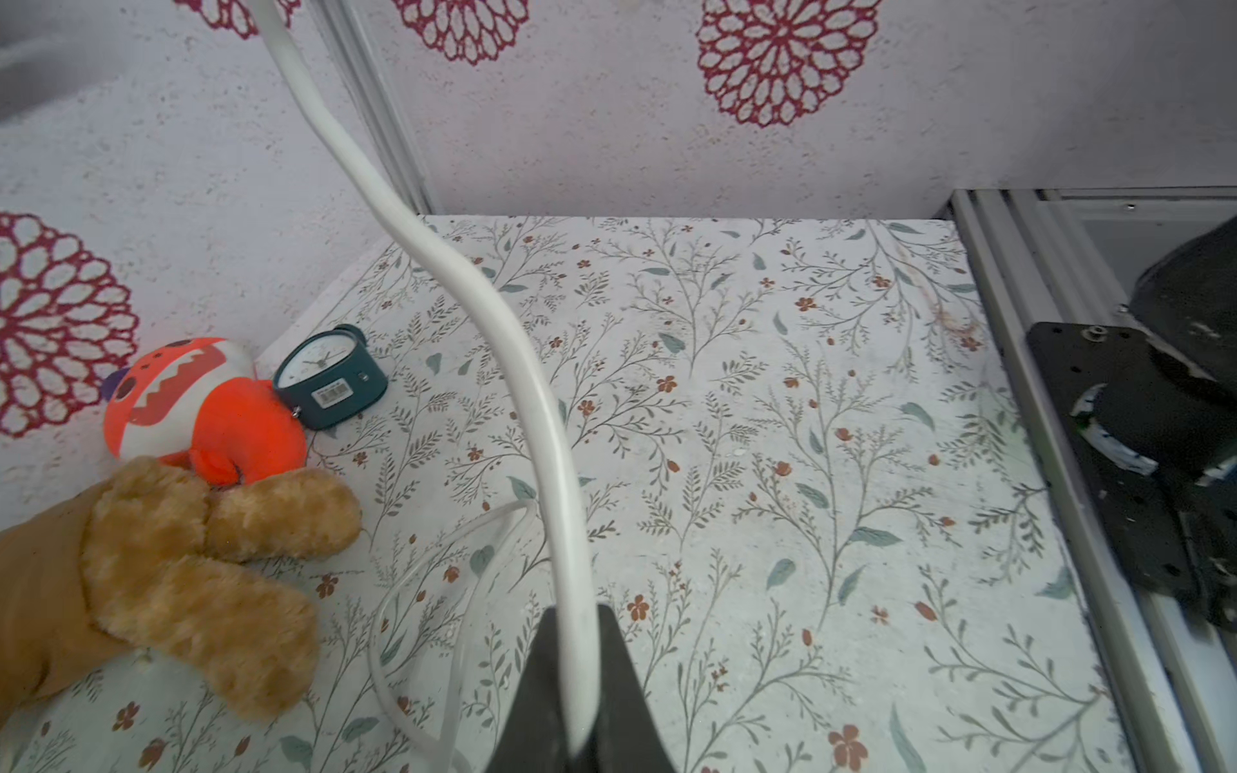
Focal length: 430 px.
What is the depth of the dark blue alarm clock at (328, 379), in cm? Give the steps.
Actual size ≈ 9.0 cm
Endpoints: (307, 338), (349, 419)
Size in the image = √((349 - 307)² + (419 - 338)²) = 91 px
Distance from the camera = focal length × actual size / size in the image = 430 × 9.0 / 91 = 42.5 cm
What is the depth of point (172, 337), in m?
0.441
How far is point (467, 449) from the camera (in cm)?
38.8
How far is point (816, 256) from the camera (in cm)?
46.5
